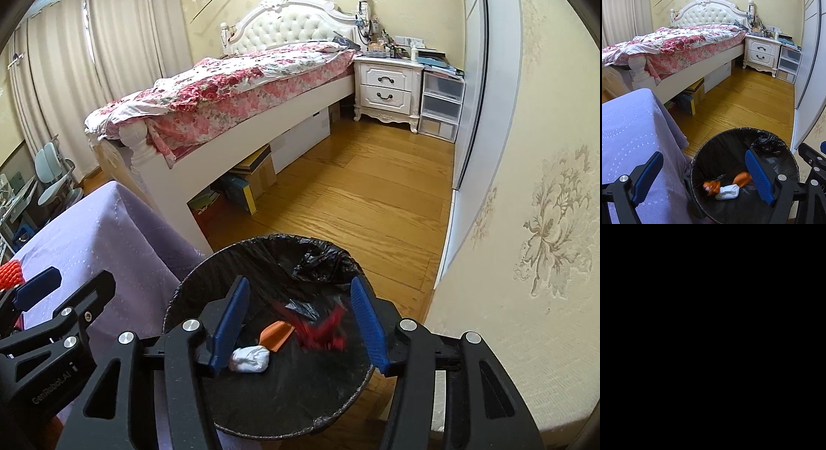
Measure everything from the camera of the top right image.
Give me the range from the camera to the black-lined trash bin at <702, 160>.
Approx. 296 mm.
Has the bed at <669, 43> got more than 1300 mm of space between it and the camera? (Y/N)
N.
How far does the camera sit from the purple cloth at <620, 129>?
Approx. 174 mm.
